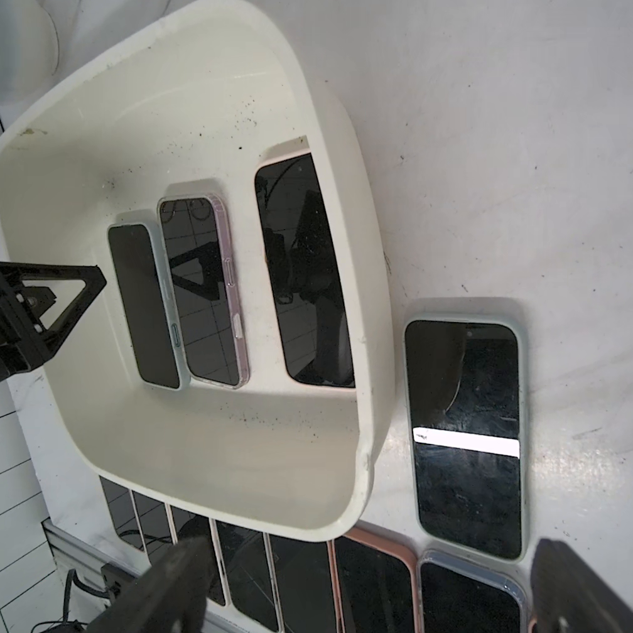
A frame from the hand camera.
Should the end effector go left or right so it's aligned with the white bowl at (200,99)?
Confirmed: left.

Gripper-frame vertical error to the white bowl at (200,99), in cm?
Go 8.7 cm up.

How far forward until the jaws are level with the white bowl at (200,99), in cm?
The white bowl at (200,99) is 27.6 cm ahead.

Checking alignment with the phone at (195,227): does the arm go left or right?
Pretty sure it's left.

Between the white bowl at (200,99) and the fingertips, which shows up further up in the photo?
In the photo, the white bowl at (200,99) appears further up.

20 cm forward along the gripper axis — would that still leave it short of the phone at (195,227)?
Yes

